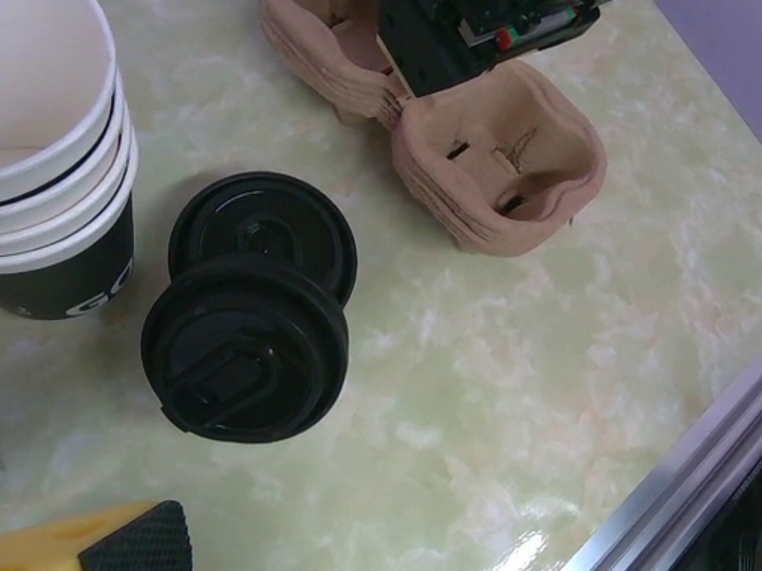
Q1. Which side edge, right or left, could the top cup reach only after the longer sideways trip?
[A] left
[B] right
A1. [B]

Q2. If you removed whichever of the top cup or the black lid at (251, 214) is further right in the image, which would remain?
[A] the top cup
[B] the black lid
A2. [A]

Q3. To reach the black lid from the image centre, should the gripper move away from or towards the image's left edge?
[A] away from
[B] towards
A3. [B]

